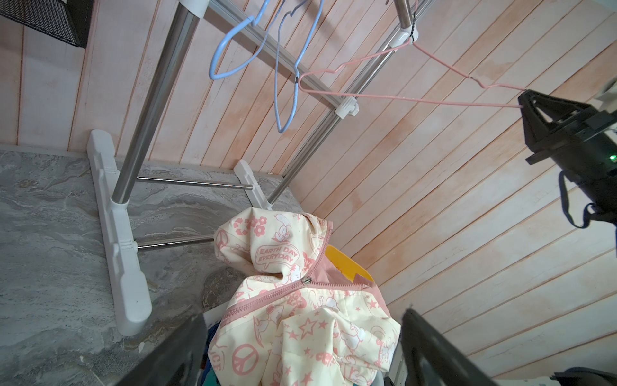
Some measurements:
> How far should the end effector advance along its axis to be level with the cream pink-printed jacket at pixel (309, 328)? (in mm)
95
> What is the vertical displacement of the cream pink-printed jacket at pixel (309, 328) from the gripper axis in the gripper's own frame? (in mm)
149 down
